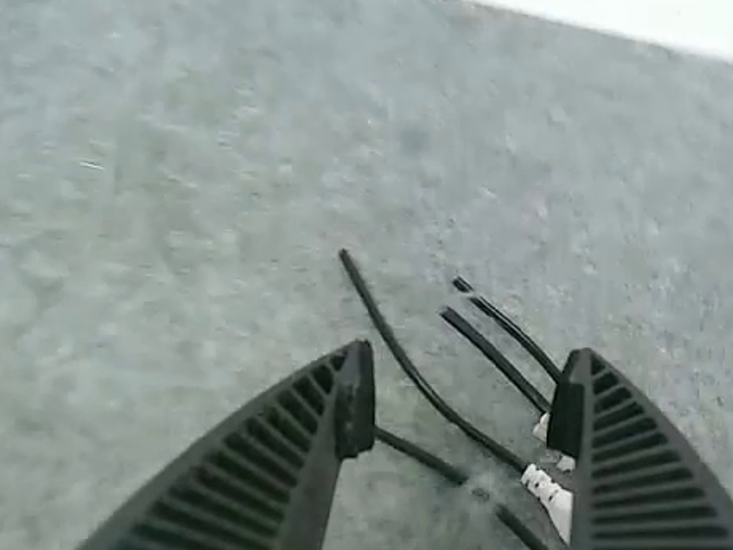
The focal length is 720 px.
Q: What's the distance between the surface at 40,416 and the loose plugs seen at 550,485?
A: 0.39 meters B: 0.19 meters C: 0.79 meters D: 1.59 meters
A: B
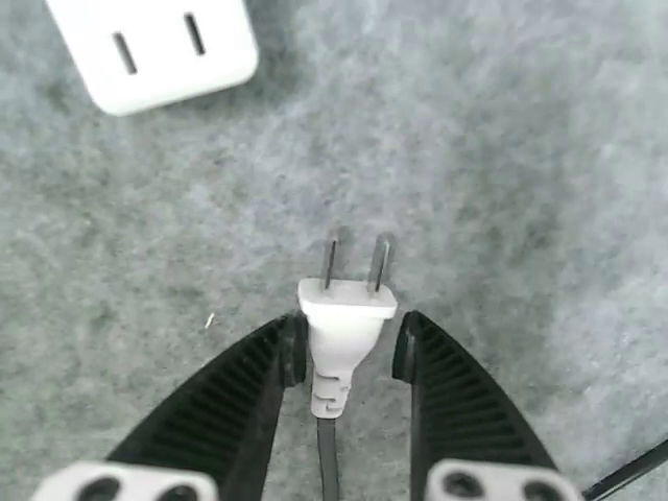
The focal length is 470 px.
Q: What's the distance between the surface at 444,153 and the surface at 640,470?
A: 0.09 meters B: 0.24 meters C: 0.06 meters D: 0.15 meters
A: D
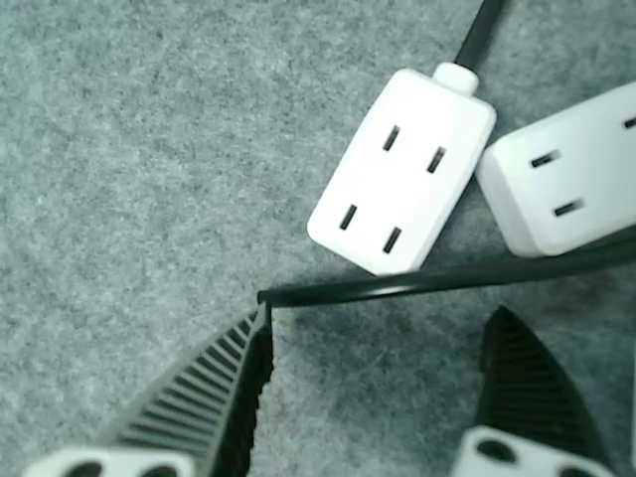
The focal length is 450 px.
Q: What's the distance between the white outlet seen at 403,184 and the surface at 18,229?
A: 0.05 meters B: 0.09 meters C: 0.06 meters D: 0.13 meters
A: D
